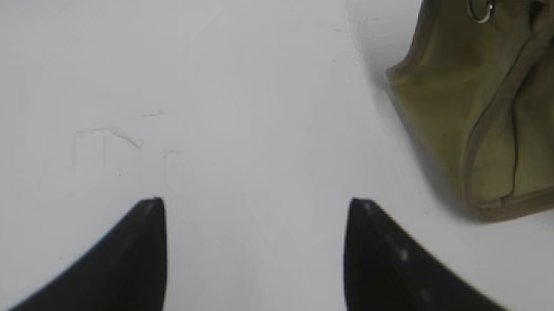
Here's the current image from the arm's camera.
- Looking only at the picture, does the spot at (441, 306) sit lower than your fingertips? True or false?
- True.
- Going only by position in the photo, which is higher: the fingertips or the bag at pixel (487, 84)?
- The bag at pixel (487, 84) is higher in the photo.
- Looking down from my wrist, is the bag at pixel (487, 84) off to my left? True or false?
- False
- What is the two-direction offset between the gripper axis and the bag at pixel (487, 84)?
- Move 13.9 cm right and 2.6 cm down.
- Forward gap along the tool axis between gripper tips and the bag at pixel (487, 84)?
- Looks like 19.1 cm.
